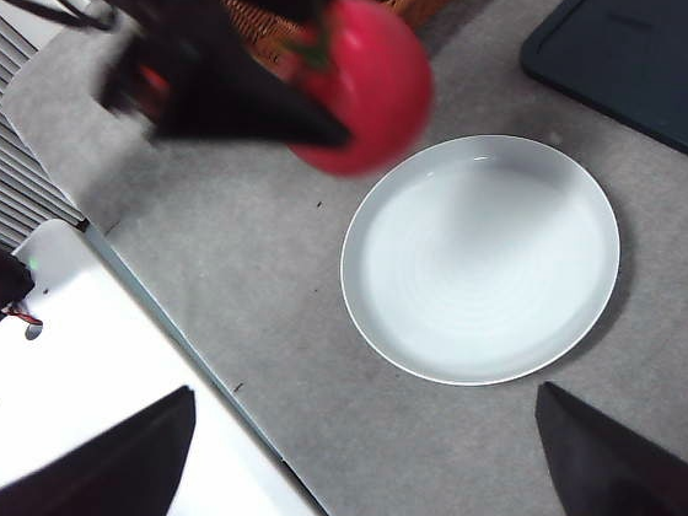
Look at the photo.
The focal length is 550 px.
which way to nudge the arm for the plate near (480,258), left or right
Right
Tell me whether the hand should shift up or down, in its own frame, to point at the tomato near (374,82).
Up
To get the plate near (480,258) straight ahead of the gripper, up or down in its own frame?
Down
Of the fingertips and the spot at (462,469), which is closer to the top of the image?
The fingertips
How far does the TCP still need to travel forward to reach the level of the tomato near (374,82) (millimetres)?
138 millimetres
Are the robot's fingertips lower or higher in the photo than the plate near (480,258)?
Lower
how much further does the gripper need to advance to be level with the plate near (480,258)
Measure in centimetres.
26 centimetres
